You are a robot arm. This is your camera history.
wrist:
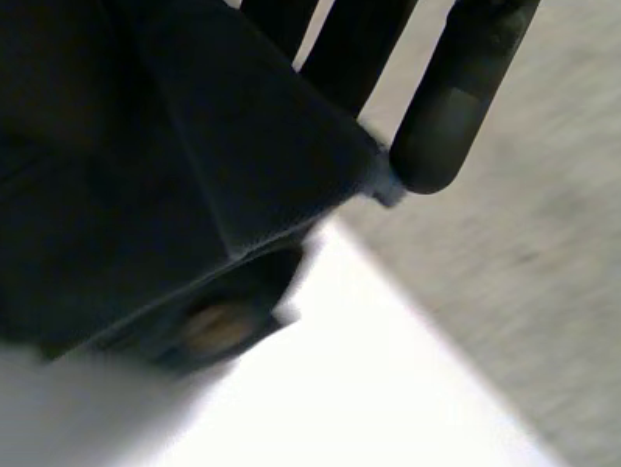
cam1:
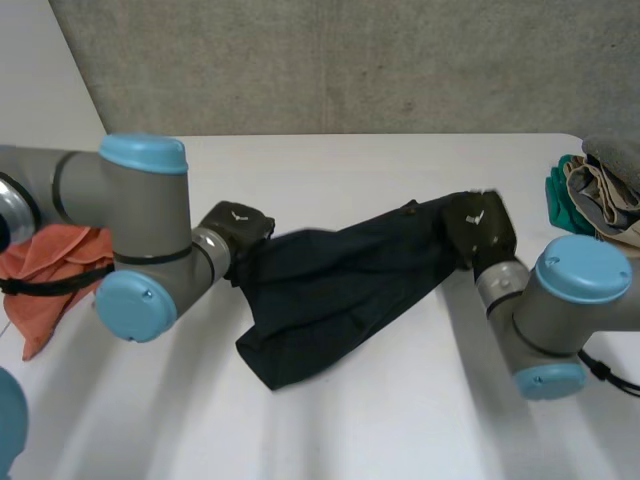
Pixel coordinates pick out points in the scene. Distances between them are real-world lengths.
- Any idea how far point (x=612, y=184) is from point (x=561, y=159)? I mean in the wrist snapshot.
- around 46 millimeters
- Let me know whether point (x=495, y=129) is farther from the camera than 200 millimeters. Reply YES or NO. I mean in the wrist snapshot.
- YES
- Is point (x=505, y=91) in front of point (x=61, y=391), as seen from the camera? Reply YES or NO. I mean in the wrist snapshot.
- NO
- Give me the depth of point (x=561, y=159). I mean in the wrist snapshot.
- around 562 millimeters
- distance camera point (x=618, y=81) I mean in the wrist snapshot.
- around 541 millimeters
